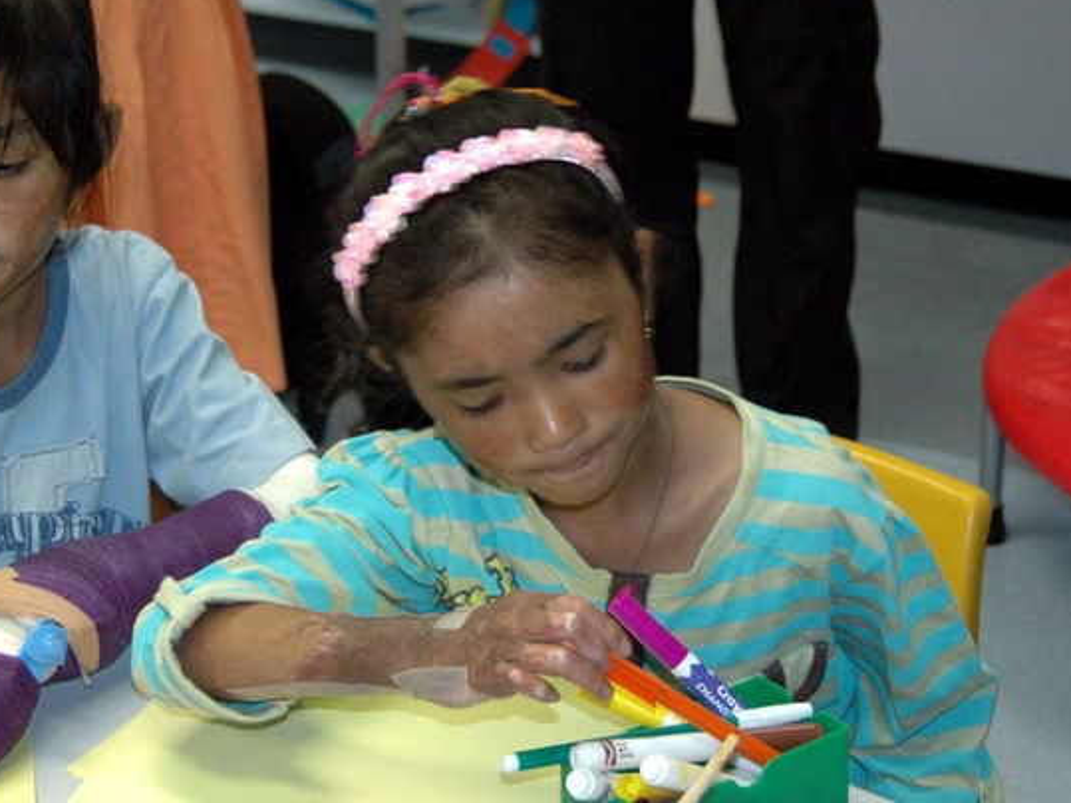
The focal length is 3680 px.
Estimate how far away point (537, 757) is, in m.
1.899
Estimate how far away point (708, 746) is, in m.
1.852
